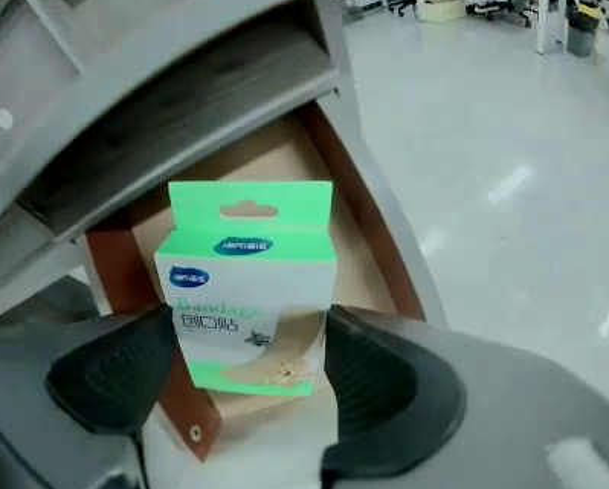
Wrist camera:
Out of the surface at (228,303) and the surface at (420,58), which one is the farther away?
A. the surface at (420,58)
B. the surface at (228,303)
A
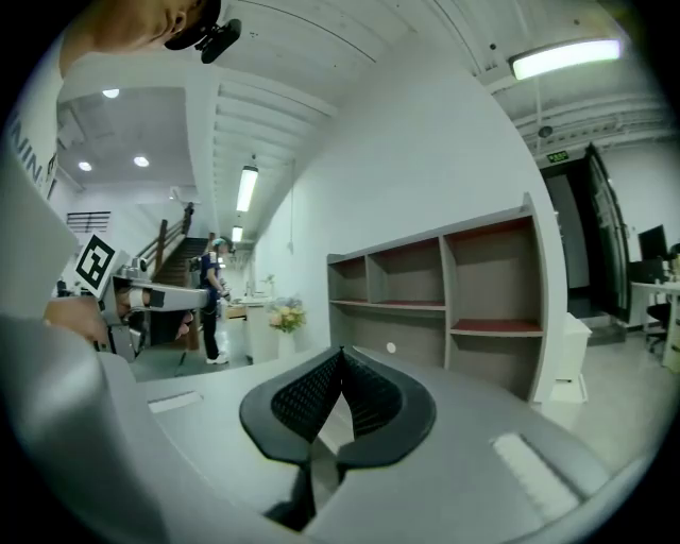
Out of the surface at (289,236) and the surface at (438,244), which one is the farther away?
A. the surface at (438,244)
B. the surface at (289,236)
B
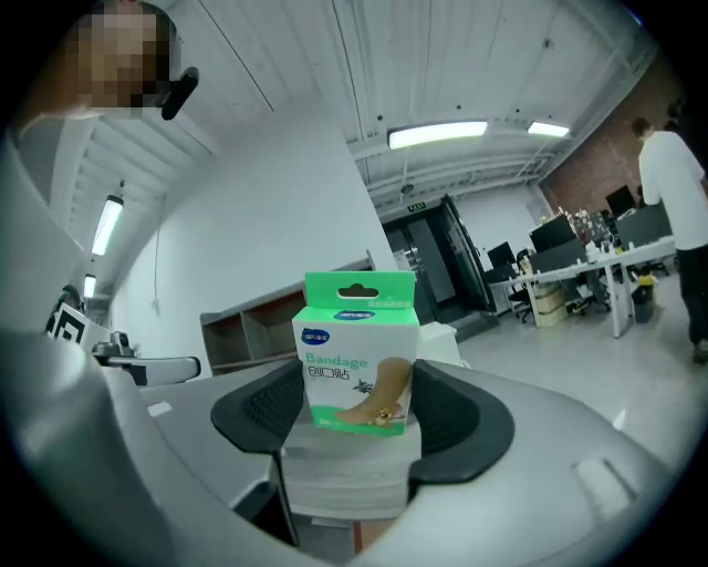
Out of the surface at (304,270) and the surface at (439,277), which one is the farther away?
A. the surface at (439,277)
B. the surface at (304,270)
A
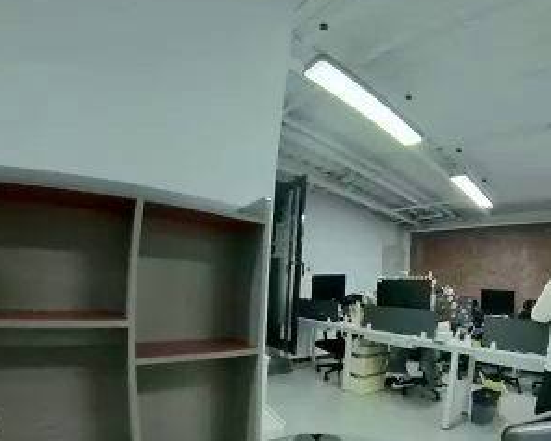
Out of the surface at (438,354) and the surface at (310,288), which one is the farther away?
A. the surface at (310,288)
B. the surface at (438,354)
A
